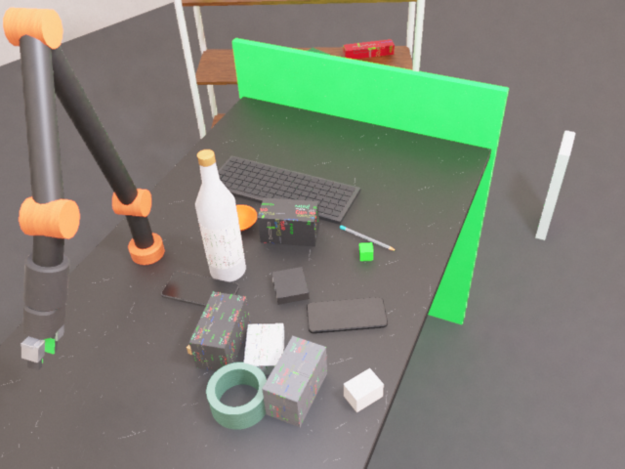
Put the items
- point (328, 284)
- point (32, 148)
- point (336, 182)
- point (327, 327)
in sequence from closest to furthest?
1. point (32, 148)
2. point (327, 327)
3. point (328, 284)
4. point (336, 182)

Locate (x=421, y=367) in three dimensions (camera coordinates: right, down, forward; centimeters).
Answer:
(34.8, 42.6, 200.5)

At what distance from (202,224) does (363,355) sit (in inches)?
15.67

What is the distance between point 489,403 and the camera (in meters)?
1.902

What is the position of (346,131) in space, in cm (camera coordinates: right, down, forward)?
(9.2, -28.1, 171.4)

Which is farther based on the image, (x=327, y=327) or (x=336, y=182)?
(x=336, y=182)

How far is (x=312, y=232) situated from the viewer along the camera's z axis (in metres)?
1.362

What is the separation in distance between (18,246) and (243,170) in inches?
53.60

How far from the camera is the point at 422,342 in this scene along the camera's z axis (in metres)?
2.077

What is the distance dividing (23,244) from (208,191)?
162.6cm

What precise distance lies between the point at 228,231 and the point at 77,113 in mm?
349

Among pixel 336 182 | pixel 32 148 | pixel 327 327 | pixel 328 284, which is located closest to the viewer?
pixel 32 148

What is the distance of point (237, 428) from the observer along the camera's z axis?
1.075 m

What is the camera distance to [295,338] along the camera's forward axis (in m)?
1.112

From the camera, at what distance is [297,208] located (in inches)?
54.06

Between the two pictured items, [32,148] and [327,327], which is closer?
[32,148]

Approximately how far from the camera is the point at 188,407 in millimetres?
1112

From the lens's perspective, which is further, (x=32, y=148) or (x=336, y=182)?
(x=336, y=182)

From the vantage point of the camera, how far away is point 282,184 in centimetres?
153.5

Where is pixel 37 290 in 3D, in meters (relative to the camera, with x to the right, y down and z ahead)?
(-0.399, 0.082, 0.926)

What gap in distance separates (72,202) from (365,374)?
557 mm

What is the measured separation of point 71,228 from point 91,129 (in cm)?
24.5

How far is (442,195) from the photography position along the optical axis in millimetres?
1501
